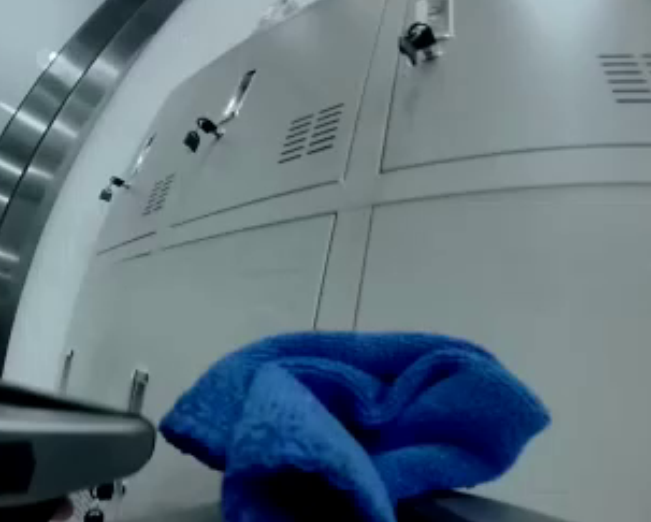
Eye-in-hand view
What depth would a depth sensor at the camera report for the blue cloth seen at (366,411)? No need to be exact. It's 9 cm away.
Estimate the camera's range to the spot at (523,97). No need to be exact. That's 20 cm.
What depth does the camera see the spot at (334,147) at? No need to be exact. Estimated at 29 cm.
